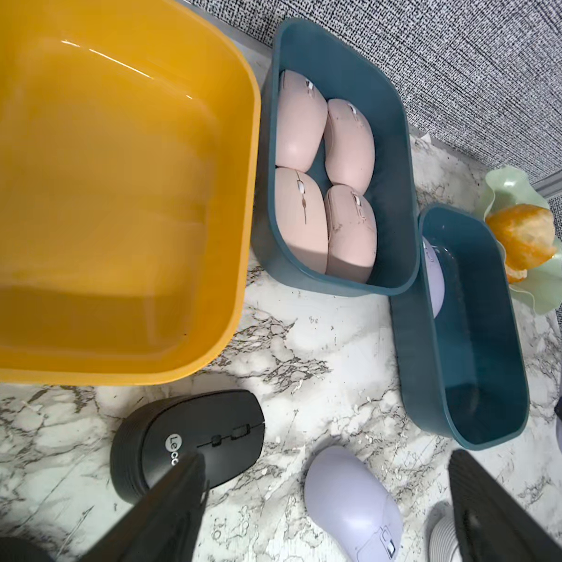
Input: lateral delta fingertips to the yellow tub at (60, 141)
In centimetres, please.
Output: It's 17.7 cm left.
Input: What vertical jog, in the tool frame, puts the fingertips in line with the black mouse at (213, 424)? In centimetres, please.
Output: Shift 8.0 cm down.
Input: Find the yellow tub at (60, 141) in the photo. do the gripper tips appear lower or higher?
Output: The gripper tips are lower in the photo.
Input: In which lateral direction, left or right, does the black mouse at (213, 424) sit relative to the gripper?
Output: That's left.
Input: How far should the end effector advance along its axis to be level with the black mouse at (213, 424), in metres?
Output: 0.083 m.
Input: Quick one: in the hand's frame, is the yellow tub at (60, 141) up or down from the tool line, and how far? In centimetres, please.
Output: It's 7.4 cm up in the gripper's frame.
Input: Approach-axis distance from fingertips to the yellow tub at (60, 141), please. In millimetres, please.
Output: Looks like 169 mm.
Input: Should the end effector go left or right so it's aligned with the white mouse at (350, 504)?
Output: I'd say right.
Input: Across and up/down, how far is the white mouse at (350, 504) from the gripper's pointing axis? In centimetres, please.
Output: Move 2.3 cm right and 16.3 cm down.
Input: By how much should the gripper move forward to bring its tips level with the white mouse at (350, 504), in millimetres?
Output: 83 mm forward.
